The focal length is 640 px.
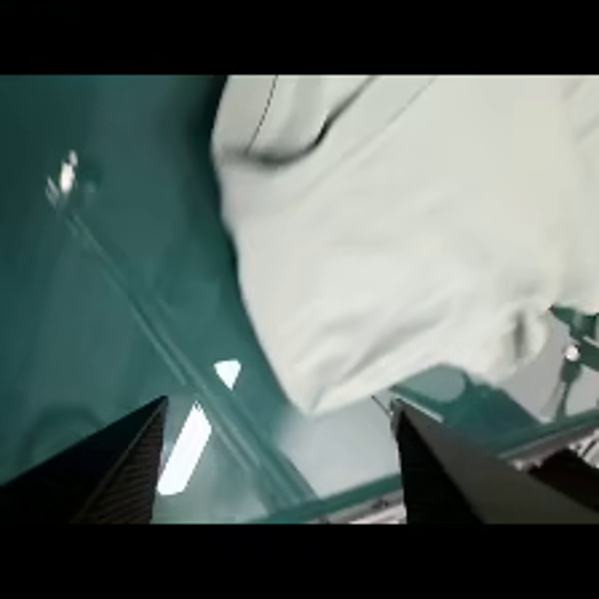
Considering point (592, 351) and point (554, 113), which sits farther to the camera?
point (592, 351)

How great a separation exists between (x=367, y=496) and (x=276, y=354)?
9.98 inches

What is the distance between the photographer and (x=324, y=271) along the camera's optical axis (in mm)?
340

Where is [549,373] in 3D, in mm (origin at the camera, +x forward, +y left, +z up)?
(630, -265, -61)

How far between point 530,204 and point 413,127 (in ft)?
0.466

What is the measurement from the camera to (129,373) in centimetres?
32.0

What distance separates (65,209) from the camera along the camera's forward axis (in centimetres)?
25.6

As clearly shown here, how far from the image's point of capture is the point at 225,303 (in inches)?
12.99

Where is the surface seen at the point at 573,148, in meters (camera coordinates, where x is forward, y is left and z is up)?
(0.399, -0.183, 0.101)

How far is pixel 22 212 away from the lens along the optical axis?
0.247 m

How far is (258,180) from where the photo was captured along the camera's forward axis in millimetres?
281

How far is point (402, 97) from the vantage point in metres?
0.295

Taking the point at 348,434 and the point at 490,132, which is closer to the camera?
the point at 490,132

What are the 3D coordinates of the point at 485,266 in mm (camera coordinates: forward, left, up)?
(419, -135, 29)

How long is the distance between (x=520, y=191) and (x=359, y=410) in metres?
0.183

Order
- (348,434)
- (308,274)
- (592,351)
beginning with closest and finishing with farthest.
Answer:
(308,274) → (348,434) → (592,351)

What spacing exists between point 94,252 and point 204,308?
0.069m

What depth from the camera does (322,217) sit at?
0.318m

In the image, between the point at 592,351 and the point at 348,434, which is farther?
the point at 592,351

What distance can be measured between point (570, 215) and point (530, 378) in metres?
0.209

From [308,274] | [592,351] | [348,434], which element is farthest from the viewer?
[592,351]

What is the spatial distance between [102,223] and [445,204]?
0.193m

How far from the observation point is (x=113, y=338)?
30.3 cm
